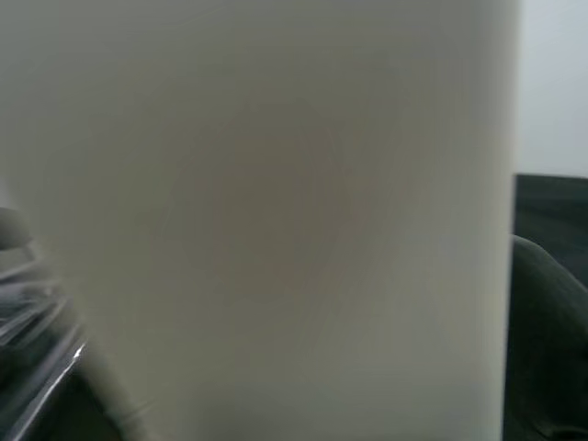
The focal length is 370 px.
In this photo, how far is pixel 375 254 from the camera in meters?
0.06

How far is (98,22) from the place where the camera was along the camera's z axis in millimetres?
39

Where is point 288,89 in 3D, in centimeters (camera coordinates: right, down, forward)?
(-0.1, -1.8, 5.4)

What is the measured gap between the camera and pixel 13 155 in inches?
1.64

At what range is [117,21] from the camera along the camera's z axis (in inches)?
1.69

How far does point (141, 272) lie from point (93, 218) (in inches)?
0.53

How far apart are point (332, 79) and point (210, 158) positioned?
0.02 meters

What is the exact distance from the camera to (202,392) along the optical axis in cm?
6.6

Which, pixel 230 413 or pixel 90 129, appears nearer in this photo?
pixel 90 129

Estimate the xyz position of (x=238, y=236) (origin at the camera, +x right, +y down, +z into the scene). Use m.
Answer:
(-0.009, 0.003, 0.060)

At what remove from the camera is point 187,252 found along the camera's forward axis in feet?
0.18

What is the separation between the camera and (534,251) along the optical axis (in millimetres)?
71

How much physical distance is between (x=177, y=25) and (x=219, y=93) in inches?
0.41

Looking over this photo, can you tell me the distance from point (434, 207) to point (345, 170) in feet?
0.05

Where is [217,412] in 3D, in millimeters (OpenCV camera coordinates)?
(-14, 36, 68)

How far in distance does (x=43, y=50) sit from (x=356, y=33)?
0.122 feet

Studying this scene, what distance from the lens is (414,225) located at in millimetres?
60

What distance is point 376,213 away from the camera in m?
0.06

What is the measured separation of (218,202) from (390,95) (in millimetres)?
30
